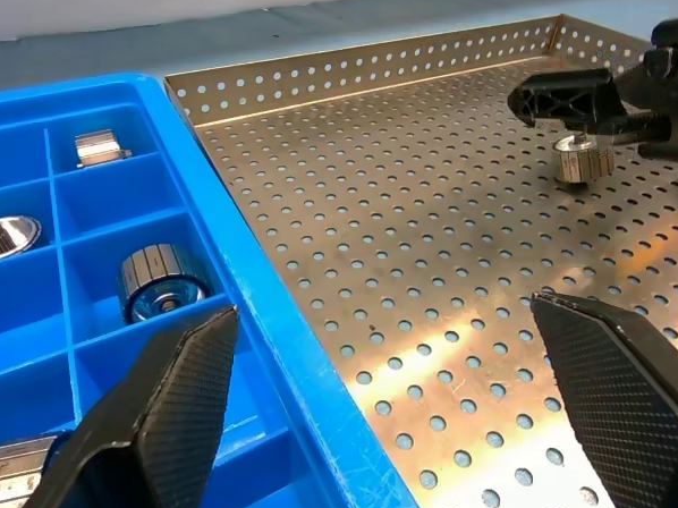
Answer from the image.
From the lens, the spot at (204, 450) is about 8.1 centimeters away.
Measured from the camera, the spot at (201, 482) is 7.9 centimeters away.
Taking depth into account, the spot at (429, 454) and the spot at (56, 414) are 13.3 centimeters apart.
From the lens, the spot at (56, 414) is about 15.5 centimeters away.
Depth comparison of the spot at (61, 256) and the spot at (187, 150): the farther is the spot at (187, 150).
